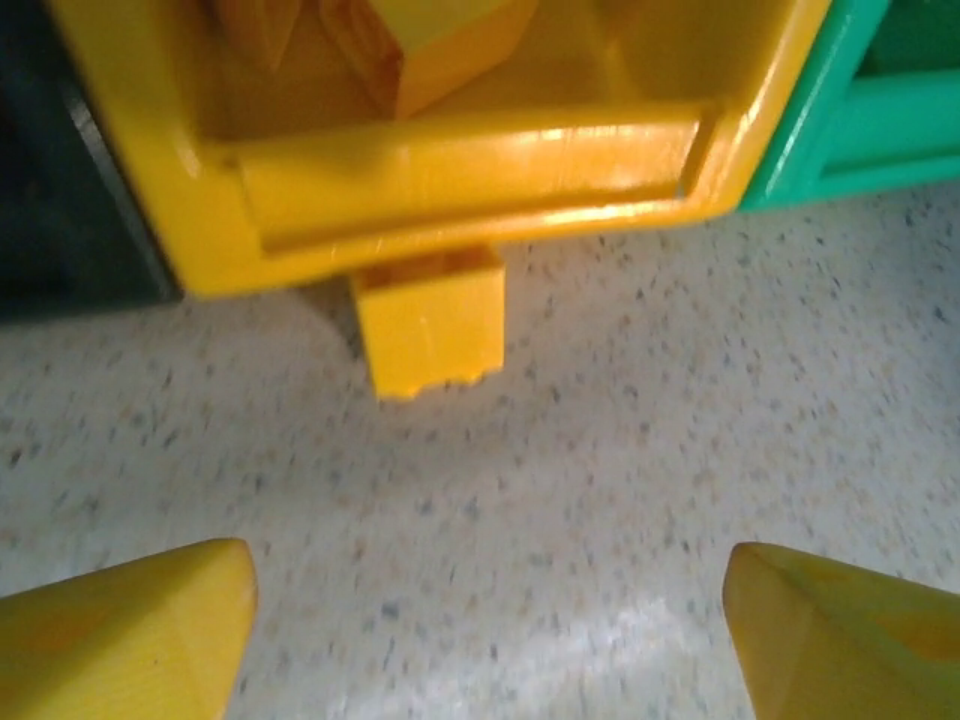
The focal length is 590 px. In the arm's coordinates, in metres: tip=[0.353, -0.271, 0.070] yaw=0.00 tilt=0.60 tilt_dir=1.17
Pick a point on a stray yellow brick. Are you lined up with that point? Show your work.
Stray yellow brick: pixel (414, 51)
Going straight down, the gripper lands at: (432, 511)
Offset right in the image ≈ -0.011 m
Offset up in the image ≈ 0.098 m
Image right, in the arm's axes = (cos(yaw), sin(yaw)) = (cos(0.00), sin(0.00)) = (1.000, 0.000)
Image up, in the arm's axes = (-sin(yaw), cos(yaw)) = (0.000, 1.000)
Move = offset right · image right + offset up · image up = -0.011 · (1.000, 0.000) + 0.098 · (0.000, 1.000) = (-0.011, 0.098) m
Target = tip + move = (0.353, -0.271) + (-0.011, 0.098) = (0.342, -0.173) m
Distance to move = √((-0.011)² + 0.098²) = 0.099 m
Lined up (within 0.02 m)? 0.099 ≥ 0.02, so no
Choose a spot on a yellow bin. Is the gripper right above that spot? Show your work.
Yellow bin: pixel (632, 111)
Going straight down, the gripper lands at: (432, 511)
Offset right in the image ≈ 0.031 m
Offset up in the image ≈ 0.085 m
Image right, in the arm's axes = (cos(yaw), sin(yaw)) = (cos(0.00), sin(0.00)) = (1.000, 0.000)
Image up, in the arm's axes = (-sin(yaw), cos(yaw)) = (0.000, 1.000)
Move = offset right · image right + offset up · image up = 0.031 · (1.000, 0.000) + 0.085 · (0.000, 1.000) = (0.031, 0.085) m
Target = tip + move = (0.353, -0.271) + (0.031, 0.085) = (0.384, -0.186) m
Distance to move = √(0.031² + 0.085²) = 0.090 m
Lined up (within 0.02 m)? 0.090 ≥ 0.02, so no
